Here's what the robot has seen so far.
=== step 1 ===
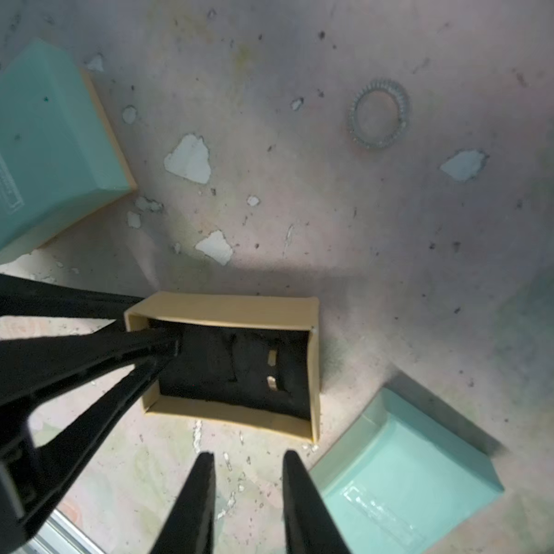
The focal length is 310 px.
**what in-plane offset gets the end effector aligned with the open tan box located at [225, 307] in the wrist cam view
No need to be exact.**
7 mm left and 20 mm up.

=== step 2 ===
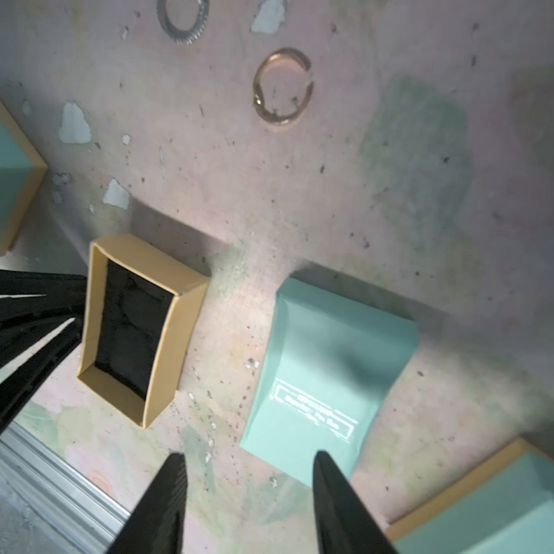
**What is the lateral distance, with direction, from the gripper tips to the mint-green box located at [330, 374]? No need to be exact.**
33 mm right.

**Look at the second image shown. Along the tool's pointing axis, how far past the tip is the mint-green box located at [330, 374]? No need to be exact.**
30 mm.

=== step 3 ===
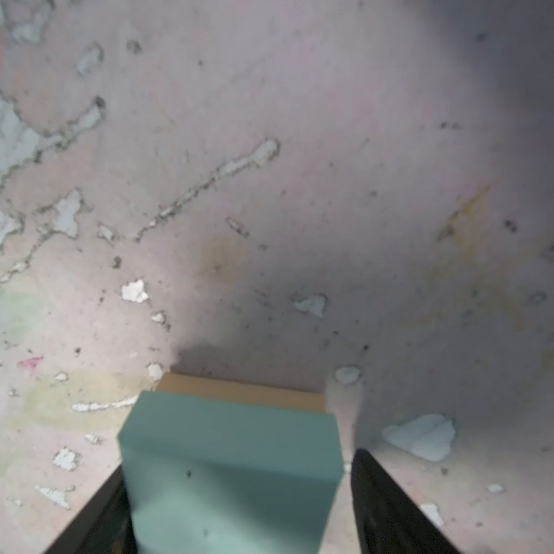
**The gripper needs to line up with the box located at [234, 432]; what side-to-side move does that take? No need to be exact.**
2 mm left.

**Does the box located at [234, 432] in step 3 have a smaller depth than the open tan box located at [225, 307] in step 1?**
Yes.

